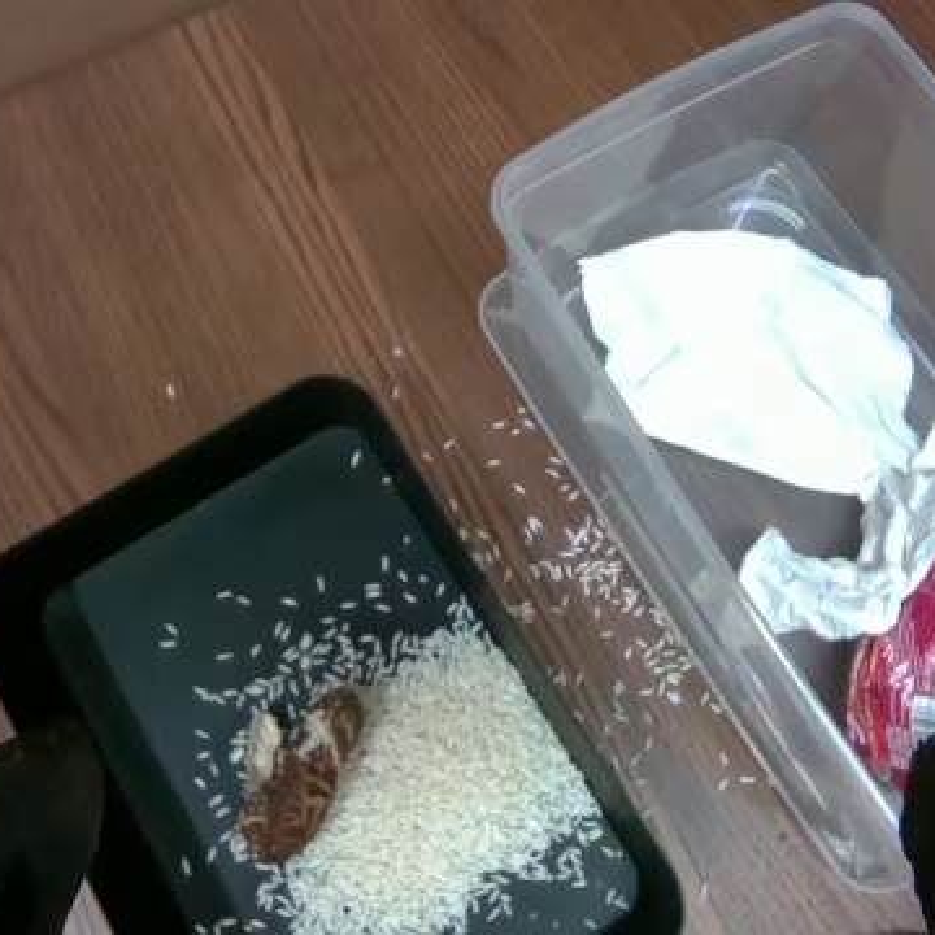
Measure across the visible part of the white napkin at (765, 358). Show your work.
Real size ≈ 19.4 cm
Opposite edges: (684, 232), (913, 589)
Size in the image = √((913 − 684)² + (589 − 232)²) = 424 px
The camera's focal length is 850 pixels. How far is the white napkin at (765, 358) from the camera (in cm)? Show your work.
Depth = focal length × real size / size in the image = 850 × 19.4 / 424 = 38.9 cm
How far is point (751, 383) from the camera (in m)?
0.389
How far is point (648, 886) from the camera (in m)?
0.351
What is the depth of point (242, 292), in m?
0.419
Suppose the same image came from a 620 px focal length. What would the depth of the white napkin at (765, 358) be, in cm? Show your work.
Depth = focal length × real size / size in the image = 620 × 19.4 / 424 = 28.4 cm
